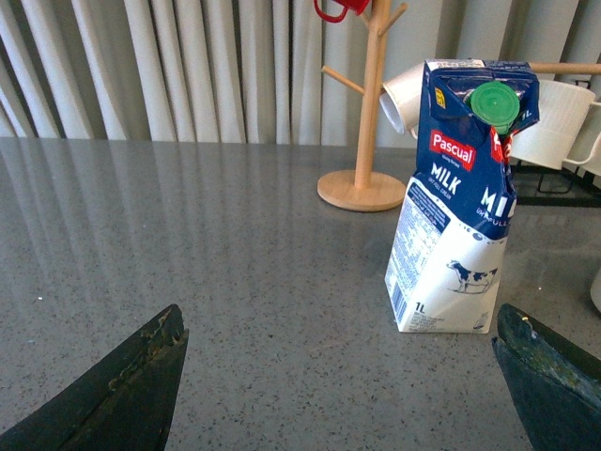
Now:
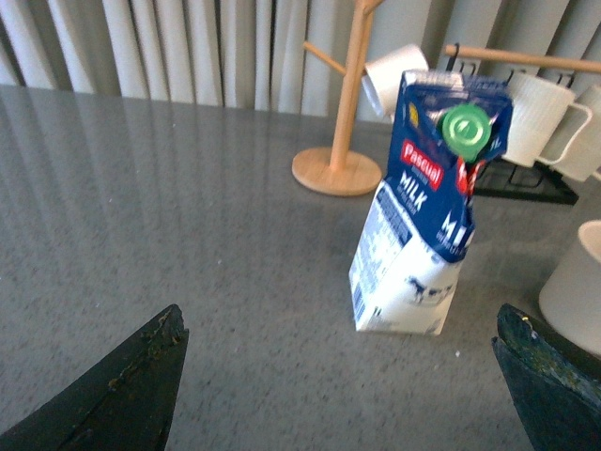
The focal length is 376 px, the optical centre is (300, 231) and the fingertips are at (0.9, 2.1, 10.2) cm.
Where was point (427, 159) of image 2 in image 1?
[456, 145]
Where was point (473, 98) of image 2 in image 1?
[498, 77]
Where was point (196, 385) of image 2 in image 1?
[237, 389]
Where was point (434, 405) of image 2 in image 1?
[493, 403]
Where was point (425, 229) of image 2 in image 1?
[463, 210]
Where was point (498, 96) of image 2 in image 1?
[521, 75]
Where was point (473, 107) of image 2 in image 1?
[499, 83]
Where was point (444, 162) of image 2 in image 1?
[476, 138]
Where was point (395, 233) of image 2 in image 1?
[432, 222]
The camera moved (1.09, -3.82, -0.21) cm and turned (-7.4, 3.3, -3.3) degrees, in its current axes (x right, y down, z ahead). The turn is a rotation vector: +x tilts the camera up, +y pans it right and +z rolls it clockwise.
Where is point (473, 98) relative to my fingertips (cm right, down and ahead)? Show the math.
Same point in image 1: (498, 77)
Lens distortion: small
Corrected for the turn = (498, 77) rotated by (7.4, -3.3, 3.3) degrees = (492, 34)
Shift in y = 34 − 98 = -64 px
Pixels from centre = 34 − 231 = -197 px
Depth = (focal length × move down − pixels from centre × move ahead) / shift = (376 × (-3.82) − (-197) × (-0.21)) / (-64) = (-1436.32 − 41.37) / (-64) = -1477.69 / (-64) = 23.1 cm
Right of the camera = (x − centre x) × depth / focal length = (473 − 300) × 23.1 / 376 = 10.6 cm
Down from the camera = (y − centre y) × depth / focal length = (98 − 231) × 23.1 / 376 = -8.2 cm
From the fingertips = (right, down, depth) − fingertips = (10.6, -8.2, 23.1) − (0.9, 2.1, 10.2) = (9.7, -10.3, 12.9) cm
Between the fingers? no
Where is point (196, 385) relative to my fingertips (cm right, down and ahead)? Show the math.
Same point in image 1: (237, 389)
Lens distortion: small
Corrected for the turn = (237, 389) rotated by (7.4, -3.3, 3.3) degrees = (210, 332)
Shift in y = 332 − 385 = -53 px
Pixels from centre = 332 − 231 = 101 px
Depth = (focal length × move down − pixels from centre × move ahead) / shift = (376 × (-3.82) − 101 × (-0.21)) / (-53) = (-1436.32 − (-21.21)) / (-53) = -1415.11 / (-53) = 26.7 cm
Right of the camera ≈ -7.5 cm
Down from the camera ≈ 11.1 cm
From the fingertips = (right, down, depth) − fingertips = (-7.5, 11.1, 26.7) − (0.9, 2.1, 10.2) = (-8.4, 9.0, 16.5) cm
Between the fingers? no
